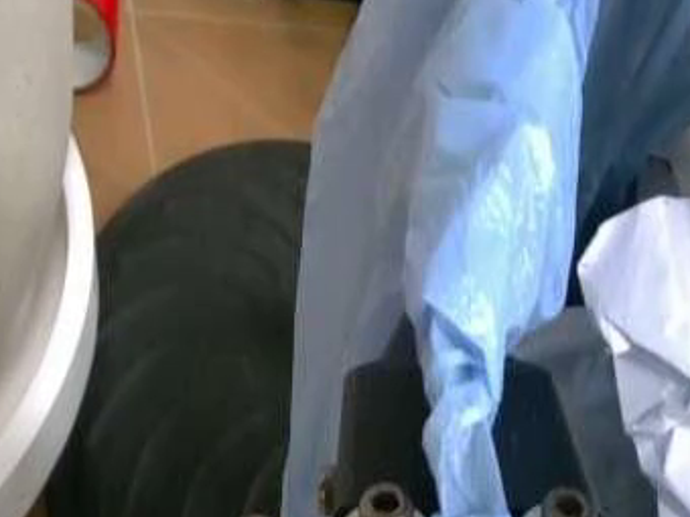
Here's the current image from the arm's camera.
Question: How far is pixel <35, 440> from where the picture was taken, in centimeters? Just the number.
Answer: 34.7

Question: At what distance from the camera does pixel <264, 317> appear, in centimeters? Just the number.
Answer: 48.7

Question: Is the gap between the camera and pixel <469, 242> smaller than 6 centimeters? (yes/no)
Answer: No

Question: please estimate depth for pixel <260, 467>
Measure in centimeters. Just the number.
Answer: 43.0

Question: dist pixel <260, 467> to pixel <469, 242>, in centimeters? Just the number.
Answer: 34.2

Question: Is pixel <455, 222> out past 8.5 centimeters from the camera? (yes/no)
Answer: Yes

